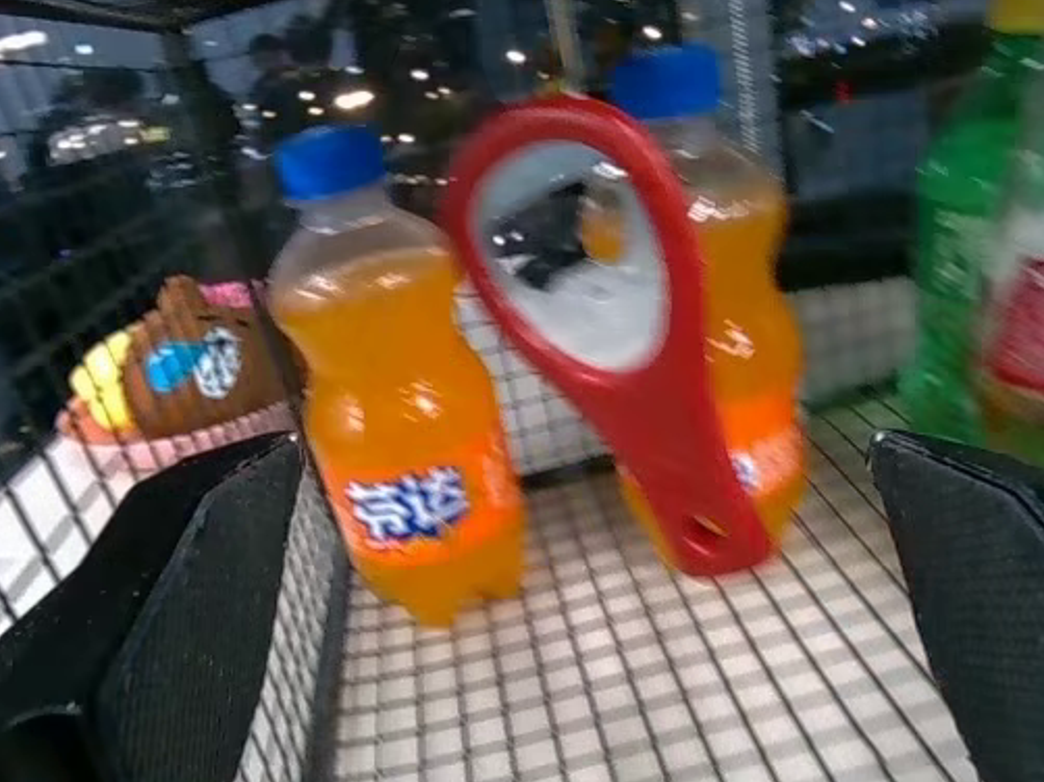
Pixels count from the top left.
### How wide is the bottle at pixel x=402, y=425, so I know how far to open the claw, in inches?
Something like 2.1 inches.

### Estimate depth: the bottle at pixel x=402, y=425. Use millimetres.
The camera is 257 millimetres from the bottle at pixel x=402, y=425.

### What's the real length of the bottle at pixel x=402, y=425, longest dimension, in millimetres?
Best guess, 163 millimetres.

